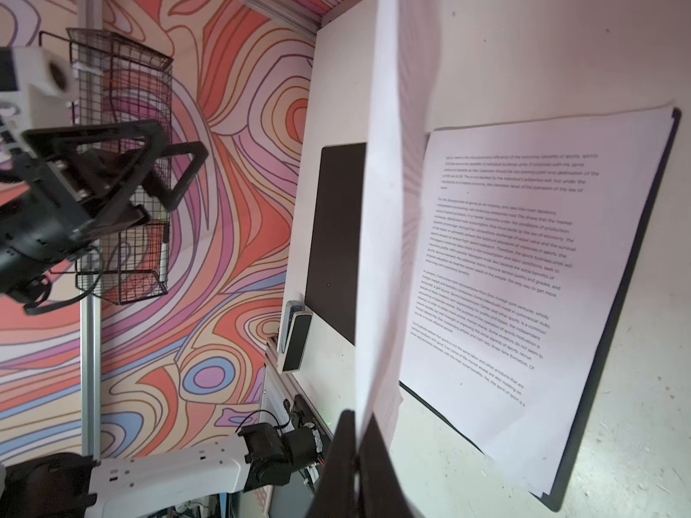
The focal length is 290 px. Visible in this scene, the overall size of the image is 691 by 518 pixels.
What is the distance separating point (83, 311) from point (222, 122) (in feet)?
1.421

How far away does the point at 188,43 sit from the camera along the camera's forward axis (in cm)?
56.2

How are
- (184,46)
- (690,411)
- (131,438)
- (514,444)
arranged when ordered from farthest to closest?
(131,438)
(184,46)
(514,444)
(690,411)

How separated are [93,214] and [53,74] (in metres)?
0.129

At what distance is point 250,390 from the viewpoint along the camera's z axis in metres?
0.822

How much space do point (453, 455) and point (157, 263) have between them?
59.9cm

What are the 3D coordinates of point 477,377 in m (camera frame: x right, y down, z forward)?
(0.139, 0.117, 0.300)

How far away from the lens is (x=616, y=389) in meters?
0.212

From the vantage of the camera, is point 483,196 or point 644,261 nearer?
point 644,261

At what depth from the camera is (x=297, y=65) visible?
0.674 metres

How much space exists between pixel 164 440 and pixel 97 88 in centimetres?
72.7

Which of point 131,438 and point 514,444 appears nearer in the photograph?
point 514,444

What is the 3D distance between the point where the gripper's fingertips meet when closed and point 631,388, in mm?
238

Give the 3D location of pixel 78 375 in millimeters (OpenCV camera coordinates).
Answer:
(-534, 219, 597)

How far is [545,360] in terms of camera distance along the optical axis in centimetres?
24.9

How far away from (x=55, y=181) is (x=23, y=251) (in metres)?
0.092

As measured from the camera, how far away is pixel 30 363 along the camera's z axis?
553mm

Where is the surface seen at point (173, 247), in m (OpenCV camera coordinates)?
(-0.369, -0.022, 0.636)

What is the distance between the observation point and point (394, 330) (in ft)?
0.251

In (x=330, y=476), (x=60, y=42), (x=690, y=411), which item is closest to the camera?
(x=330, y=476)

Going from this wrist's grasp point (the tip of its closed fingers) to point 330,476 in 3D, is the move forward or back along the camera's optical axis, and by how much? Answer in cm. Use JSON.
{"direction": "back", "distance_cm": 2.9}

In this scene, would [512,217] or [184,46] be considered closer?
[512,217]

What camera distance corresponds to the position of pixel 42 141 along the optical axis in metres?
0.198

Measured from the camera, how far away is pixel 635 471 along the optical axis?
203mm

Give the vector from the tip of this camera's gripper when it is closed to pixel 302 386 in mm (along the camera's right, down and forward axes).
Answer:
(-95, 209, 541)

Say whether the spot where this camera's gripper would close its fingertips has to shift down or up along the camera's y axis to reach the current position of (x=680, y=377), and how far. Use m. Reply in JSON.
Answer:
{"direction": "down", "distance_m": 0.023}

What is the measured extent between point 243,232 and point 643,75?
26.90 inches
